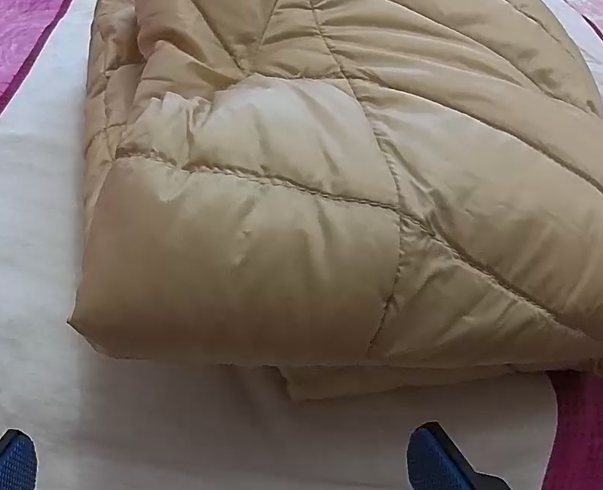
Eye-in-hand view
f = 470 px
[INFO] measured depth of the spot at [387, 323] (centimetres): 10.2
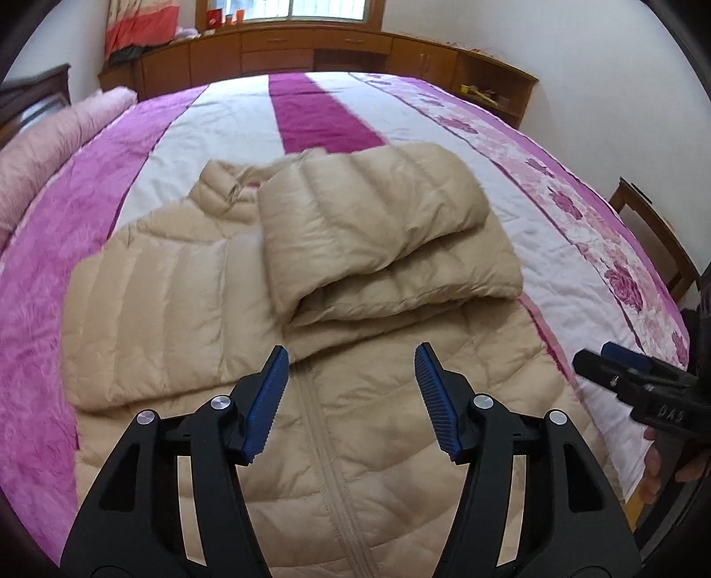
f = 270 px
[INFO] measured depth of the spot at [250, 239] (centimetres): 23.8
